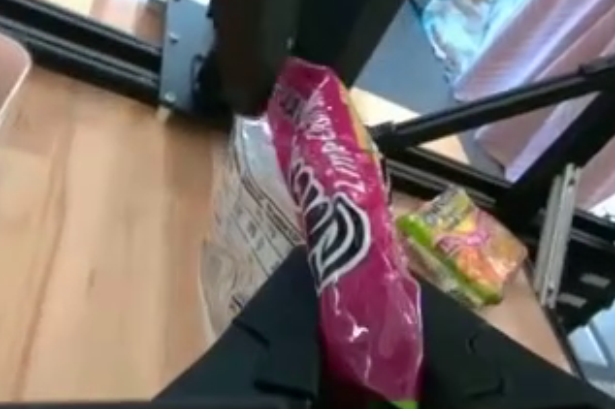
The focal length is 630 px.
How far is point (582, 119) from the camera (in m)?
0.663
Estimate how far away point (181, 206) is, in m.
0.497
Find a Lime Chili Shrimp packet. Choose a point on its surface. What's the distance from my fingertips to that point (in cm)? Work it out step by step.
Where the fingertips would meet: pixel (339, 277), depth: about 11.0 cm
Lime Chili Shrimp packet: pixel (324, 150), depth: about 10.2 cm
Ahead = object depth - fingertip depth = 10.2 - 11.0 = -0.8 cm
Right of the fingertips: about -0.3 cm
Down from the fingertips: about -2.2 cm
Straight-line distance = sqrt(ahead^2 + right^2 + down^2) = sqrt((-0.8)^2 + (-0.3)^2 + (-2.2)^2) = 2.4 cm
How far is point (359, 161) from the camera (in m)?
0.099
